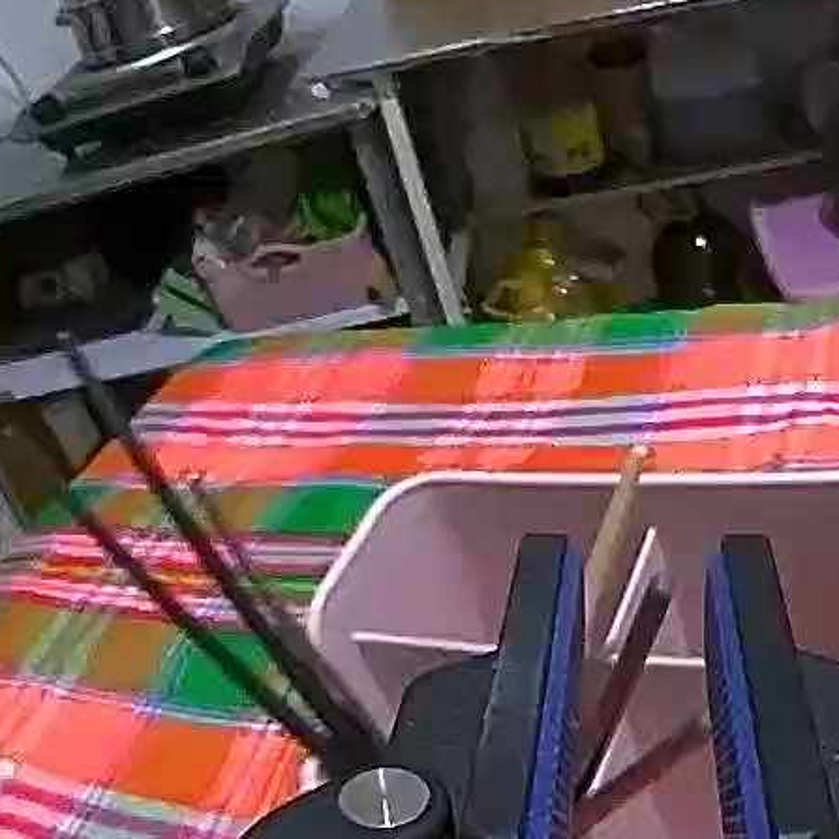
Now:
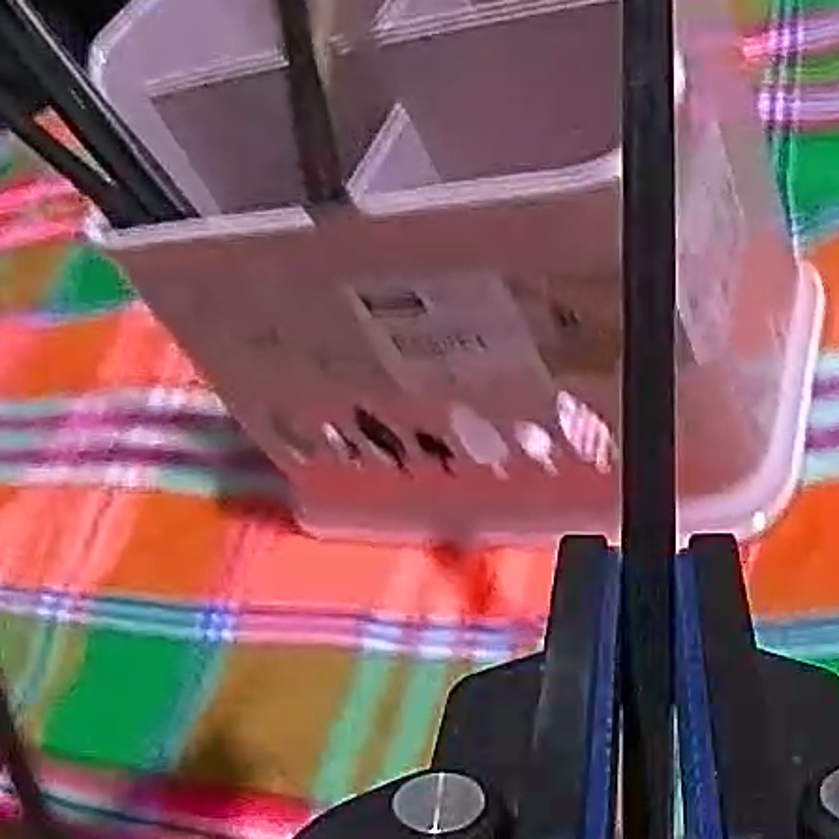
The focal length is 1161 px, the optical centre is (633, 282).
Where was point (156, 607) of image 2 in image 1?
out of view
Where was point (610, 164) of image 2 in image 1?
out of view
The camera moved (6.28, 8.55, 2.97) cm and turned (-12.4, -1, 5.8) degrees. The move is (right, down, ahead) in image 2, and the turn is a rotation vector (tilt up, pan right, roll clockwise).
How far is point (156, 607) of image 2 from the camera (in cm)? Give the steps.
Same point in image 1: out of view, so can't triangulate
Depth ≈ 30.6 cm
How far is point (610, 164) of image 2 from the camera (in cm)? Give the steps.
Same point in image 1: out of view, so can't triangulate
Depth ≈ 20.5 cm
